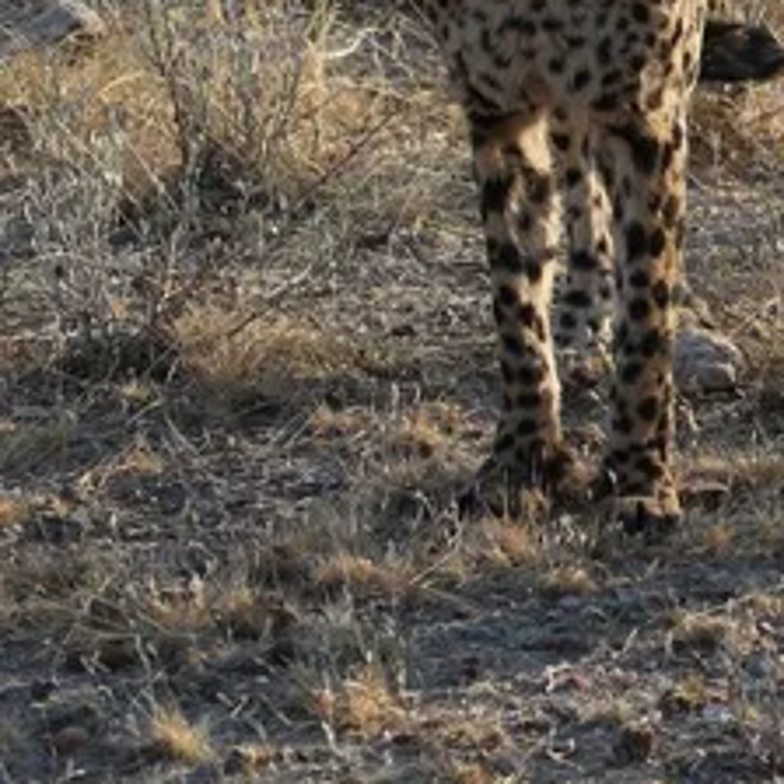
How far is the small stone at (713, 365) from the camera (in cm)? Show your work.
Edge pixels: (701, 325), (701, 397)
Real size: about 12.3 cm
Size in pixels = 397 - 325 = 72 px
Focal length: about 7470 px
Distance = focal length * real size / size in pixels = 7470 * 12.3 / 72 = 1276.1 cm
